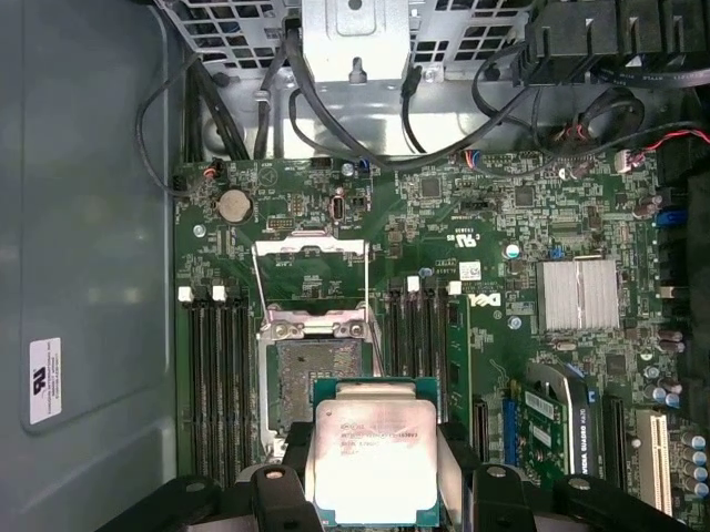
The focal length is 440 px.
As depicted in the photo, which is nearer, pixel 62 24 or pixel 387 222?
pixel 62 24

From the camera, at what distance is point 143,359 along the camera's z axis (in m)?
0.24

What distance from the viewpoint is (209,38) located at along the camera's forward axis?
0.25m

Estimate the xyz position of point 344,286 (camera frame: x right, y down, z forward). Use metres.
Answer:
(-0.005, 0.010, 0.274)

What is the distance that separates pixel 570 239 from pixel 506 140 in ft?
0.25

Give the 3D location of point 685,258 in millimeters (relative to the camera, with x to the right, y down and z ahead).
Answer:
(194, -7, 254)

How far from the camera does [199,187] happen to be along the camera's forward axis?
10.99 inches

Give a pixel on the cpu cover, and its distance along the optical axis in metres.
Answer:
(311, 245), 0.267 metres

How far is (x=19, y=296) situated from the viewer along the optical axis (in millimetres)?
153

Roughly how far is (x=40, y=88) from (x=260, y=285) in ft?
0.48

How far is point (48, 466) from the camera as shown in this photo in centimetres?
16.6

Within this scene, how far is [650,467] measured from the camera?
253 mm

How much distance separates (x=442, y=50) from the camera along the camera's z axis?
0.890 ft

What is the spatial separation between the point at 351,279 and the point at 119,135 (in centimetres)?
14.9

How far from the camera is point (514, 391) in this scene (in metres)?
0.26

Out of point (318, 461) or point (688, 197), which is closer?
point (318, 461)

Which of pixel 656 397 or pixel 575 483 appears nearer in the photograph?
pixel 575 483

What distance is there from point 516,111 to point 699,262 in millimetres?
134

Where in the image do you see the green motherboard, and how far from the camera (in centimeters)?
(499, 222), 27.4 centimeters
